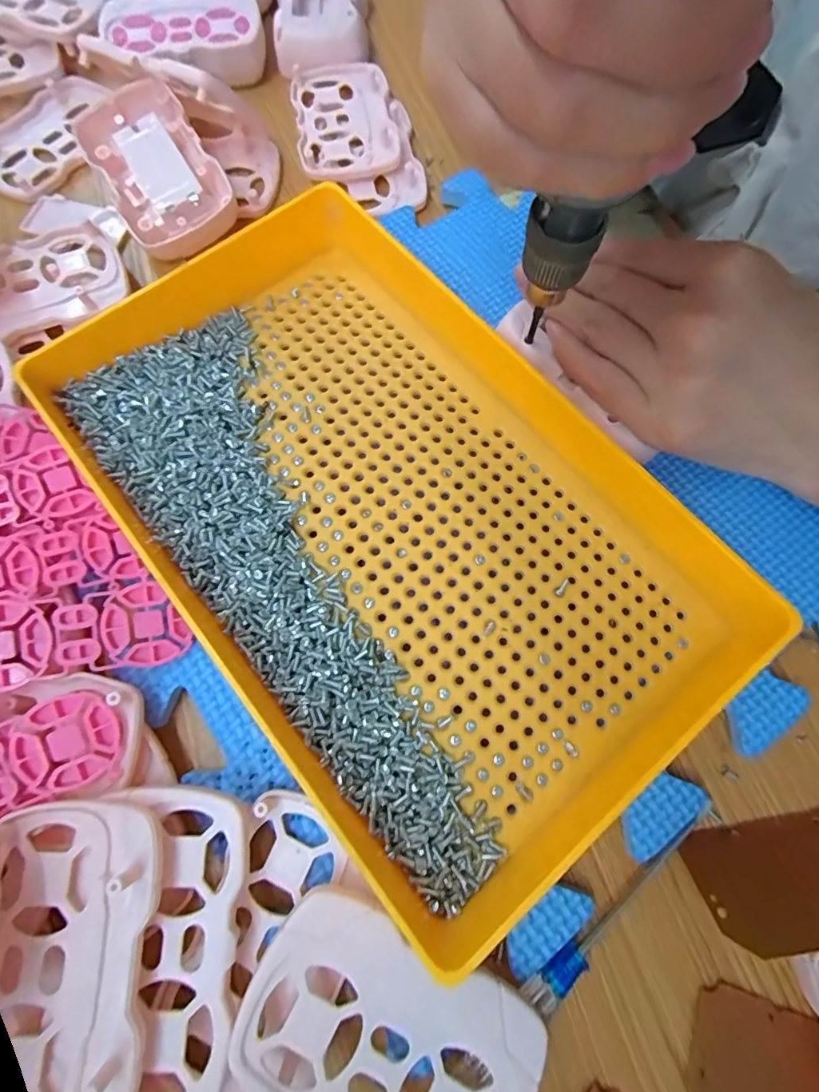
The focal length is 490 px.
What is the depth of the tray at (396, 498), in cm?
18.0
